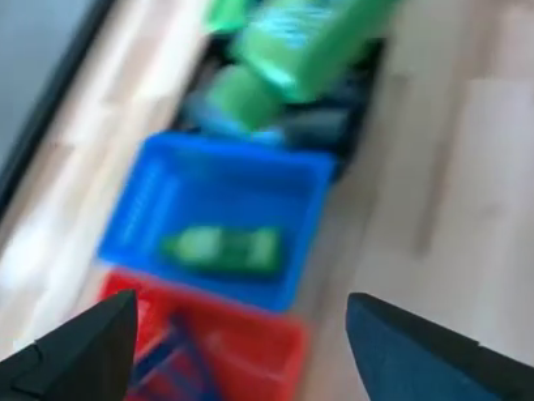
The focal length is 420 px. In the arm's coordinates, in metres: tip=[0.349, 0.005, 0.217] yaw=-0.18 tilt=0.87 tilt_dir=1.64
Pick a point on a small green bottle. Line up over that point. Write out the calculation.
Small green bottle: at (223, 244)
Where the gripper would land: (307, 400)
Gap right in the picture ≈ -0.047 m
Gap up in the picture ≈ 0.109 m
Picture right, in the arm's axes = (cos(yaw), sin(yaw)) = (cos(-0.18), sin(-0.18)) = (0.984, -0.179)
Picture up, in the arm's axes = (-sin(yaw), cos(yaw)) = (0.179, 0.984)
Move = gap right × picture right + gap up × picture up = -0.047 × (0.984, -0.179) + 0.109 × (0.179, 0.984) = (-0.027, 0.116) m
New position = tip + move = (0.349, 0.005) + (-0.027, 0.116) = (0.322, 0.121) m
Distance to move = √((-0.027)² + 0.116²) = 0.119 m
Lined up already (within 0.02 m)? 0.119 ≥ 0.02, so no
